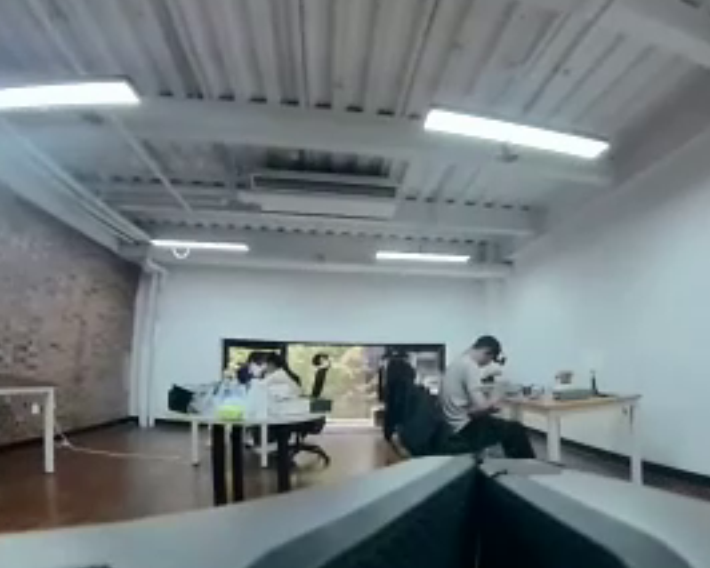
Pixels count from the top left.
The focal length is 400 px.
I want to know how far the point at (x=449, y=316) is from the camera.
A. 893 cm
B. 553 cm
B

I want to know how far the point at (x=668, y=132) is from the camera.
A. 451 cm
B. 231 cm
B

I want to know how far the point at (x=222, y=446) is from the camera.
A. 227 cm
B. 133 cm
A

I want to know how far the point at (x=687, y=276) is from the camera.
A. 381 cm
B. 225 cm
B

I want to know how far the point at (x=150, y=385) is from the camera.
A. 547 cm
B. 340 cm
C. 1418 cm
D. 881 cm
A

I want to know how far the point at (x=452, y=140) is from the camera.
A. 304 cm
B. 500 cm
A

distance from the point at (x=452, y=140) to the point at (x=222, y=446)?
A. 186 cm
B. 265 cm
B

